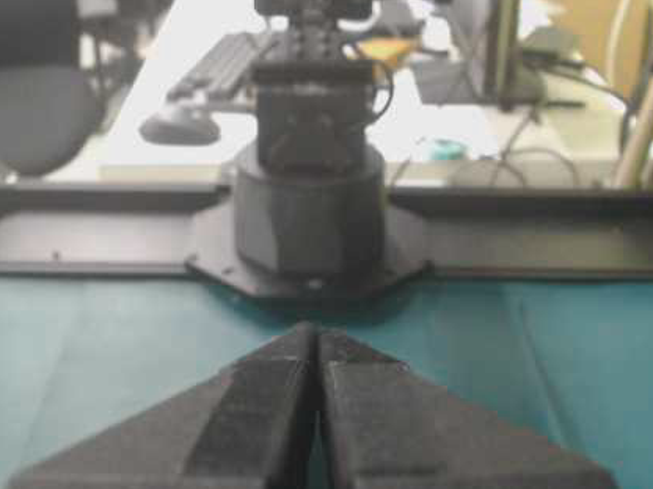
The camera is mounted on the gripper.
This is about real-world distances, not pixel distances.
[request] For the log: distance between the point at (127, 148) and the point at (561, 394)?
[reply] ~657 millimetres
[request] For the log: distance between the point at (435, 326) and the point at (121, 325)?
[reply] ~192 millimetres
[request] For the log: distance between the point at (515, 212) and the point at (437, 246)?
[reply] ~96 millimetres
[request] What's the depth of the point at (515, 212) in this frame?
[reply] ~777 millimetres
[request] Depth check: which is nearer the camera, the point at (127, 148) or the point at (435, 326)?
[reply] The point at (435, 326)
